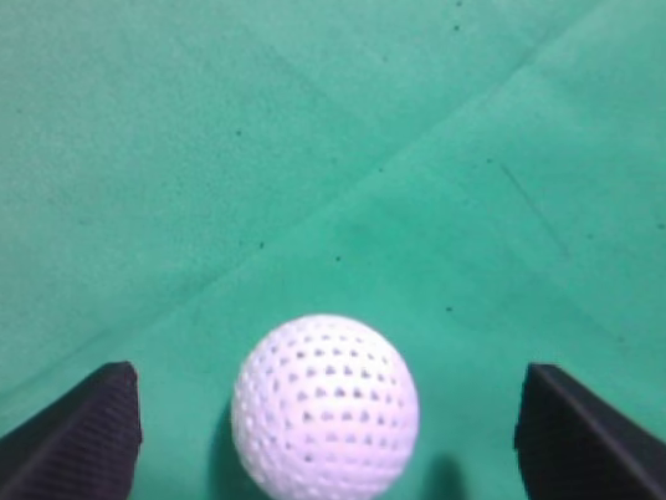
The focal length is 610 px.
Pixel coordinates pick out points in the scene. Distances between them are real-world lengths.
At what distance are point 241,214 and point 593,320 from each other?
9.7 cm

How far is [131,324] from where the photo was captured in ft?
0.49

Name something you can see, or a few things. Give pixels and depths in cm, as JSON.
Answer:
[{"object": "ball", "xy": [324, 412], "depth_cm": 11.4}]

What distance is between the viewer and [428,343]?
0.523 feet

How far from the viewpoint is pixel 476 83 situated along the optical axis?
0.16 metres

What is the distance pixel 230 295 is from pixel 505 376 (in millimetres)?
75

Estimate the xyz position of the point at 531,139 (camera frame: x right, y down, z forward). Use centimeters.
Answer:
(5.2, -2.9, 16.3)

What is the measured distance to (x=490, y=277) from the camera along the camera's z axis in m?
0.16

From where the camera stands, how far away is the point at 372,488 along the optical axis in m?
0.12

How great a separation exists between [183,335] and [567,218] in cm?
10.4

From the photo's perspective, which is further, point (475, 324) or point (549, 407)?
point (475, 324)

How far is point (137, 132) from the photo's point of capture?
150mm

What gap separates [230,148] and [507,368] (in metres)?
0.09

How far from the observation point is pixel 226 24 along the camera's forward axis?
0.15 meters

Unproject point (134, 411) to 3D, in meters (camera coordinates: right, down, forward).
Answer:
(-0.037, 0.030, 0.113)

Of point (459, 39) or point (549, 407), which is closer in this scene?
point (549, 407)

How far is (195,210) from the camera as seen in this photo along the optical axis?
152mm
